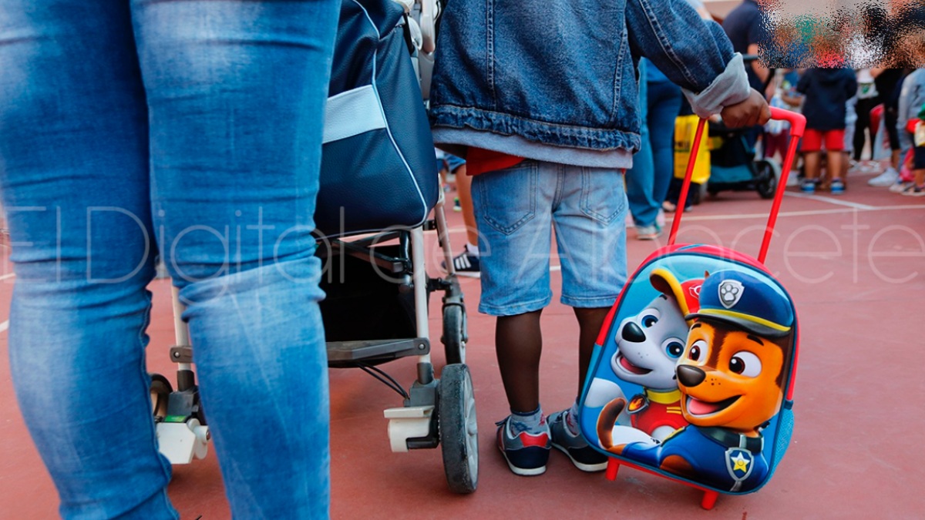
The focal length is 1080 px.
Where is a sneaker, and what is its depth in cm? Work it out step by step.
Location: (574, 445)
Endpoints: (549, 415), (600, 470)
Size in the image = sqrt((600 - 549)**2 + (470 - 415)**2) = 75 px
Actual size ~ 11.0 cm
Depth = focal length * actual size / size in the image = 1080 * 11.0 / 75 = 158.4 cm
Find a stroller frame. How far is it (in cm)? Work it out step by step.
Location: (422, 398)
Endpoints: (153, 406), (467, 340)
Size in the image = sqrt((467 - 153)**2 + (406 - 340)**2) = 321 px
Actual size ~ 44.3 cm
Depth = focal length * actual size / size in the image = 1080 * 44.3 / 321 = 149.0 cm
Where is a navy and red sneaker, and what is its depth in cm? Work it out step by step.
Location: (523, 447)
Endpoints: (499, 422), (545, 468)
Size in the image = sqrt((545 - 499)**2 + (468 - 422)**2) = 65 px
Actual size ~ 9.6 cm
Depth = focal length * actual size / size in the image = 1080 * 9.6 / 65 = 159.5 cm
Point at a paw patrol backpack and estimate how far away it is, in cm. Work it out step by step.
Location: (698, 364)
Endpoints: (671, 478), (773, 109)
Size in the image = sqrt((773 - 671)**2 + (478 - 109)**2) = 383 px
Actual size ~ 51.0 cm
Depth = focal length * actual size / size in the image = 1080 * 51.0 / 383 = 143.8 cm
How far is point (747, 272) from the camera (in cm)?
139.9
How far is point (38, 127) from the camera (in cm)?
103.5
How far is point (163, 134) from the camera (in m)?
1.009
